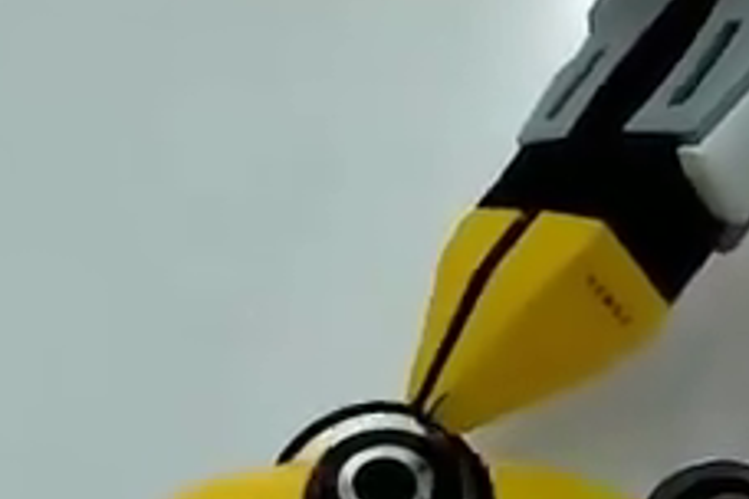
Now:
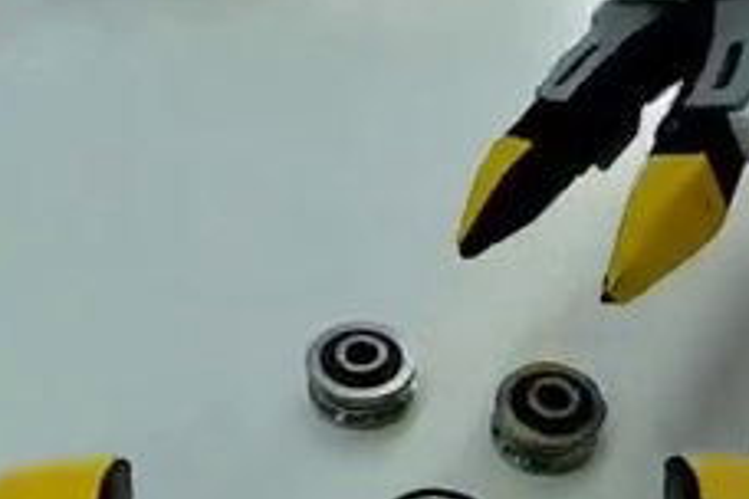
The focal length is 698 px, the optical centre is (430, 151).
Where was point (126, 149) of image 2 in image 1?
[27, 111]
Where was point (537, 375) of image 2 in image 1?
[691, 480]
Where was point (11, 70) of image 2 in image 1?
out of view
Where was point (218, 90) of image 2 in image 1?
[153, 22]
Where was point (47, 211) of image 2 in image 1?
out of view
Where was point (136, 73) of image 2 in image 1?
[53, 10]
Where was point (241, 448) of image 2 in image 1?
out of view
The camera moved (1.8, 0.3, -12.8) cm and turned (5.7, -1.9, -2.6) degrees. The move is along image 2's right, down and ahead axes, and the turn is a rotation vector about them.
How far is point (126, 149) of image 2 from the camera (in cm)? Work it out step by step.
Match in image 1: (27, 111)
Lens distortion: too large to triangulate
Estimated depth ≈ 42.2 cm
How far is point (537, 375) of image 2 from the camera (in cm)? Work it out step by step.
Match in image 1: (691, 480)
Lens distortion: too large to triangulate
Estimated depth ≈ 25.2 cm
